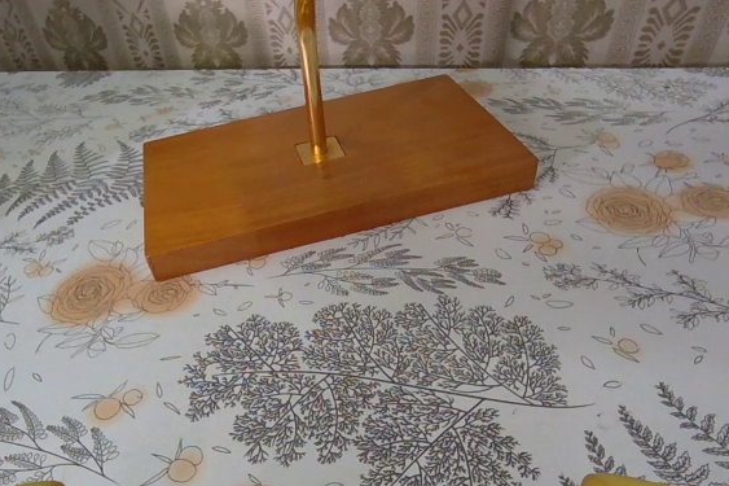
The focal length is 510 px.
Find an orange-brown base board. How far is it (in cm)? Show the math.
Pixel: (232, 195)
Endpoints: (145, 213), (501, 124)
Span in the image = sqrt((501 - 145)^2 + (213 - 124)^2) = 367 px
Real span ≈ 20.9 cm
Distance from the camera = focal length * real span / span in the image = 510 * 20.9 / 367 = 29.0 cm
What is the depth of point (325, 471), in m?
0.183
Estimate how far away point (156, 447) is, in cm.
19.7
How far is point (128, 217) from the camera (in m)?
0.305
